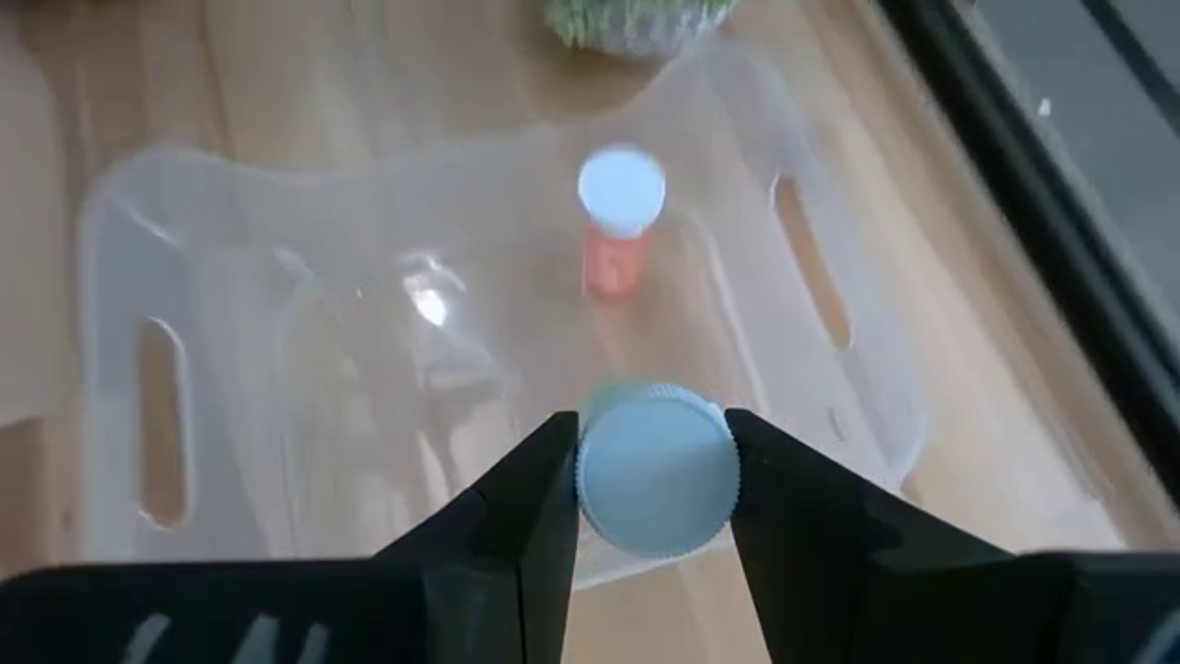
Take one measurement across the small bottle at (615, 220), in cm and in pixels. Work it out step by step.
Physical span ≈ 1.9 cm
Edges: (587, 220), (655, 220)
Apparent span = 655 − 587 = 68 px
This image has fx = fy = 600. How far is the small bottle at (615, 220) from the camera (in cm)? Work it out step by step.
Depth = focal length × physical span ÷ apparent span = 600 × 1.9 ÷ 68 = 16.8 cm
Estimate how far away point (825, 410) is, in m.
0.21
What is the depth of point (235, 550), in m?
0.19
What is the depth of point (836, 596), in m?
0.06
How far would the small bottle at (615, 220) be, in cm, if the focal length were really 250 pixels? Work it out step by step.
Depth = focal length × physical span ÷ apparent span = 250 × 1.9 ÷ 68 = 7.0 cm
